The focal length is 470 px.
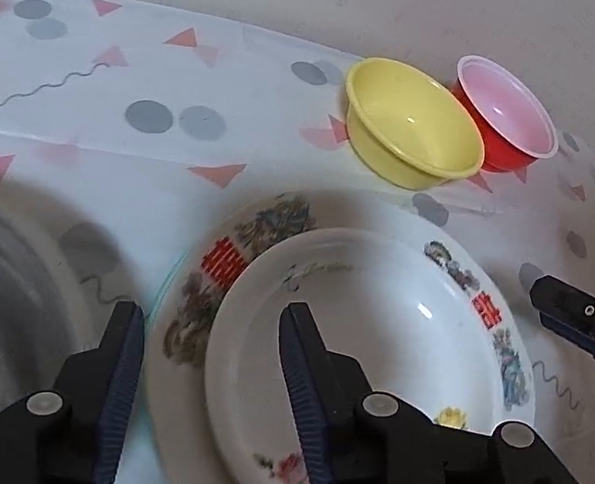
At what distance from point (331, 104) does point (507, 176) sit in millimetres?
182

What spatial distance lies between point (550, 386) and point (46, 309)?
1.028ft

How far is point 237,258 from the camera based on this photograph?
209 millimetres

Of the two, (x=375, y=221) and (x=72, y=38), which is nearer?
(x=375, y=221)

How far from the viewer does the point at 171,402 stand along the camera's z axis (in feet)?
0.528

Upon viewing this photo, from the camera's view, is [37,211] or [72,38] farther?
[72,38]

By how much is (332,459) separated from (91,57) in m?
0.305

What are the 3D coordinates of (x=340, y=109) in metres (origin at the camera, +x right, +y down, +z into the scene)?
(0.036, -0.101, 0.353)

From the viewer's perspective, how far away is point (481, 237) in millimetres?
333

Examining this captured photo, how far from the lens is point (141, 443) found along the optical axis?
0.178m

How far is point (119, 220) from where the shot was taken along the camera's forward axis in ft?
0.750

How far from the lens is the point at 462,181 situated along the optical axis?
1.193 feet

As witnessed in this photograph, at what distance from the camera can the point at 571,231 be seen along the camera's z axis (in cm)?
39.3

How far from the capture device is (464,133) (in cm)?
34.4

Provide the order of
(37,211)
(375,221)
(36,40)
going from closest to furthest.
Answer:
1. (37,211)
2. (375,221)
3. (36,40)

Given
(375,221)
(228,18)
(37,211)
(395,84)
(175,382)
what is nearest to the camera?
(175,382)

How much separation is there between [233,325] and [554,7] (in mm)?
489

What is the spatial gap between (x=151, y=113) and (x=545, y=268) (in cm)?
32.2

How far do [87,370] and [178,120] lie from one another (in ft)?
0.737

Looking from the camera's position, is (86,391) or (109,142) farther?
(109,142)

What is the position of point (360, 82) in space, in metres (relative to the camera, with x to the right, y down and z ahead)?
(0.050, -0.116, 0.331)

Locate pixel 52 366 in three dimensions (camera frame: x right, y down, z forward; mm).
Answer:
(-89, 49, 153)

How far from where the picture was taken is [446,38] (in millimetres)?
443
